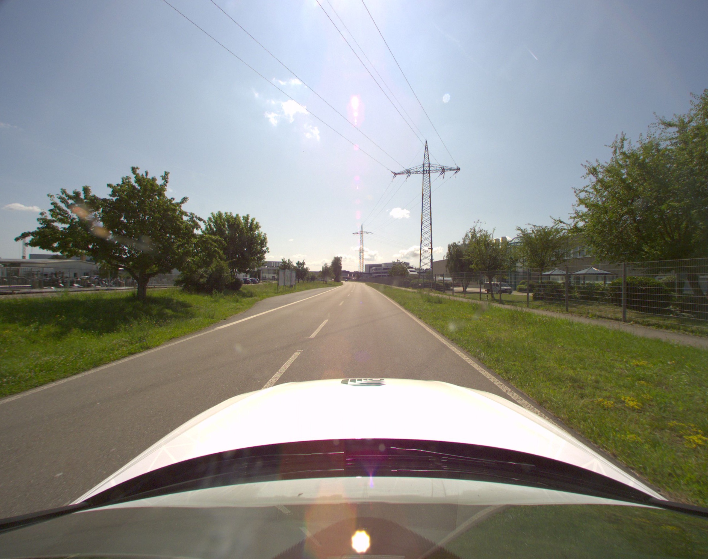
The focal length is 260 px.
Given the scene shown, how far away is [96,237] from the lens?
367 inches

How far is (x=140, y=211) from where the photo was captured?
11139mm

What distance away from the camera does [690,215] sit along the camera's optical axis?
772 cm

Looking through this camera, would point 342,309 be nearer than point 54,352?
No

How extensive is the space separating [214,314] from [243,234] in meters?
13.7

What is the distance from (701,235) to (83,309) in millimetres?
20842

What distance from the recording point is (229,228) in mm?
23320

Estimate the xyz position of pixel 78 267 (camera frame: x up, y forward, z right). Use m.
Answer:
(2.63, 66.19, -70.17)

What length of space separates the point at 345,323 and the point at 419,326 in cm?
254

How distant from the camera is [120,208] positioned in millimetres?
10430

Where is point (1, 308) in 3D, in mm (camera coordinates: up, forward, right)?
(-907, 8008, -10806)

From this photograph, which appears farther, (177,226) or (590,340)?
(177,226)

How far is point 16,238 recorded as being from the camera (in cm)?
875

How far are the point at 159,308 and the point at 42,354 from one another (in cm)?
682

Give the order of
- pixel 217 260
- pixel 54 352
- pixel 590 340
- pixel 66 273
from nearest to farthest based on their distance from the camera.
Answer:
pixel 54 352 → pixel 590 340 → pixel 217 260 → pixel 66 273

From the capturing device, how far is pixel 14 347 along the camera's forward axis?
6.05 meters

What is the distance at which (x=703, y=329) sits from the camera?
702cm

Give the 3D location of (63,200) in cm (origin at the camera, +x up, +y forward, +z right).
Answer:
(289, 1007, -1124)

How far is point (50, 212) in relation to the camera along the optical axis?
33.8 feet

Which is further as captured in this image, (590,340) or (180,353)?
(590,340)

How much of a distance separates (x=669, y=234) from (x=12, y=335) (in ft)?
66.2

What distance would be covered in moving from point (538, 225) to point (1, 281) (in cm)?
4016

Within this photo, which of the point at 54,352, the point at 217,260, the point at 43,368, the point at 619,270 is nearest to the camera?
the point at 43,368
